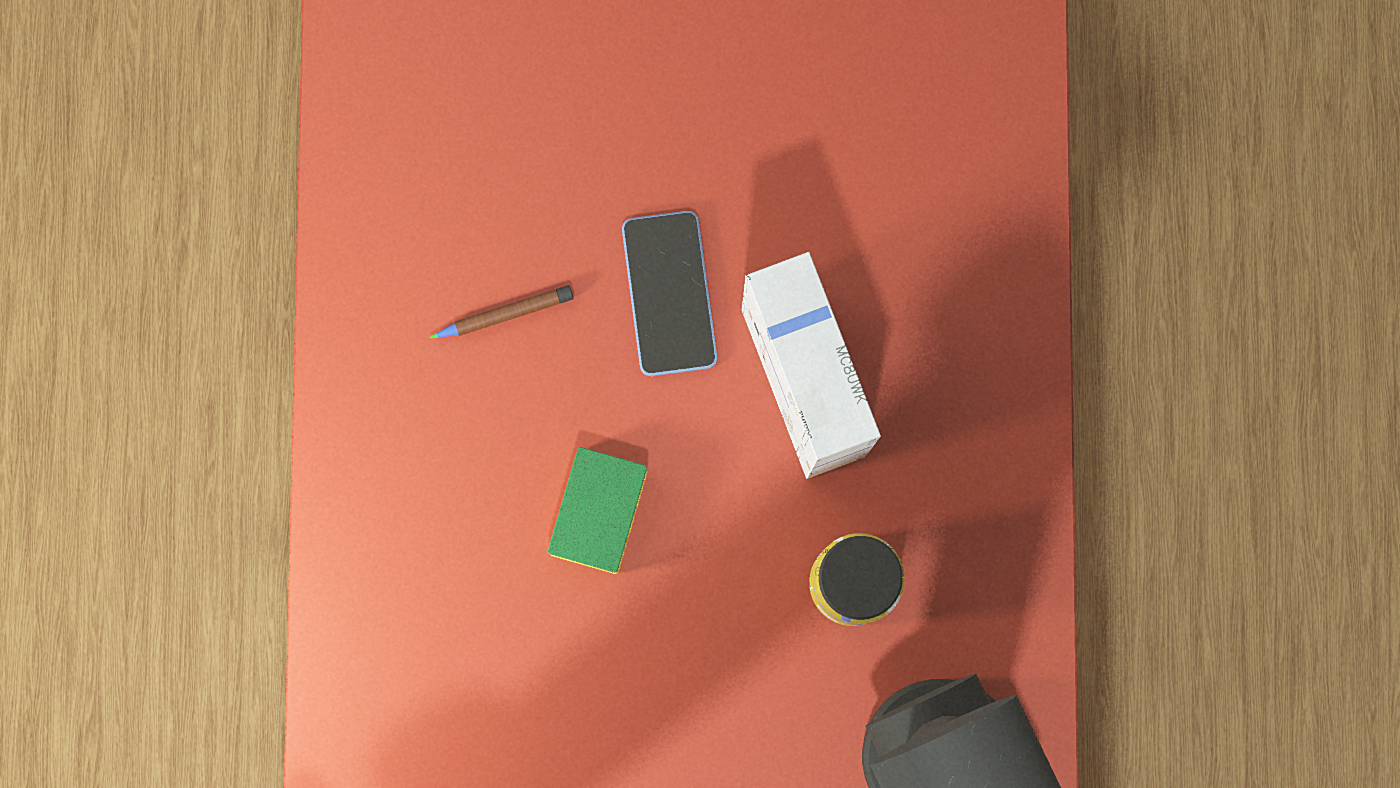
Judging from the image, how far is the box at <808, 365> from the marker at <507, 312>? Estimated: 1 ft.
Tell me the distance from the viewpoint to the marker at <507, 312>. It's 7 ft away.
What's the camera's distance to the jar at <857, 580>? It's about 7 ft away.
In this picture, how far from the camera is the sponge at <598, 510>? I'd say 7 ft.
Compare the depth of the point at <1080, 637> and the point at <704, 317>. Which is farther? The point at <1080, 637> is the more distant one.
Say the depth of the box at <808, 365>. Close to 7 ft.
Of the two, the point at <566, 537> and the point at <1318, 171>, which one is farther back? the point at <1318, 171>
